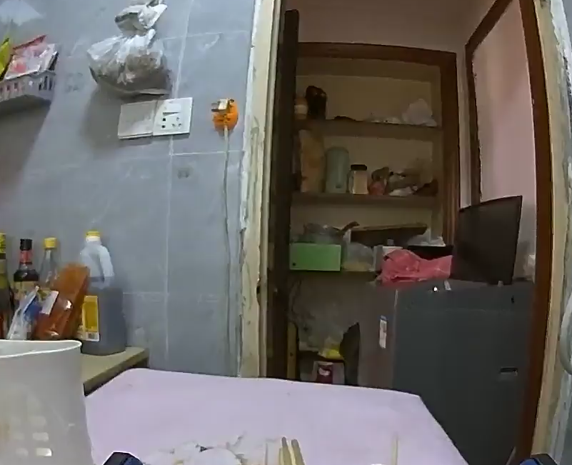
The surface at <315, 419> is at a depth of 494 millimetres.
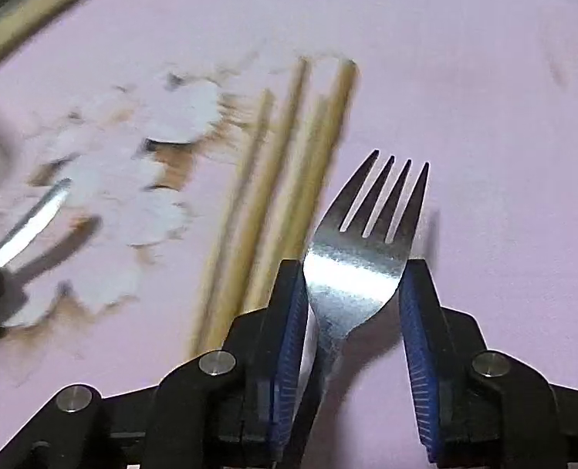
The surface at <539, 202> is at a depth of 163 millimetres.
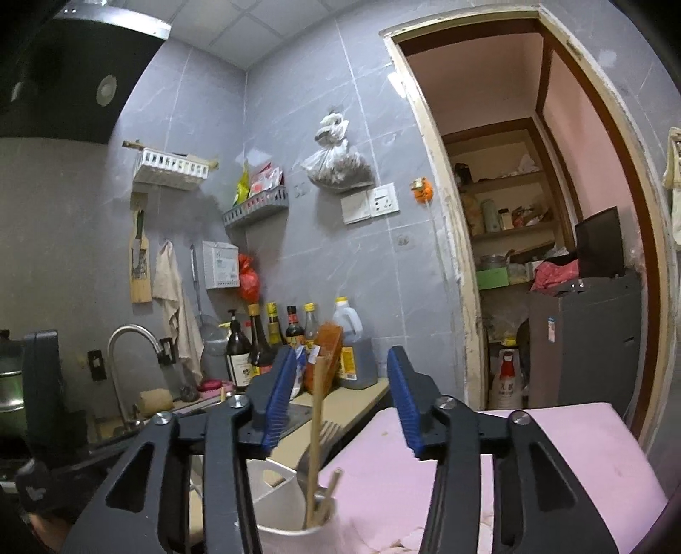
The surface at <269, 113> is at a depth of 951 millimetres.
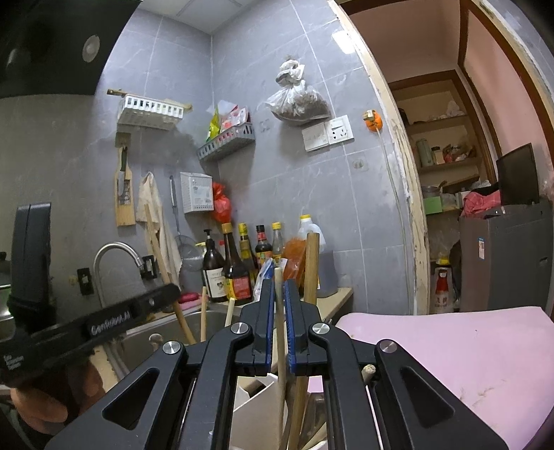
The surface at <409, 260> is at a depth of 552 millimetres.
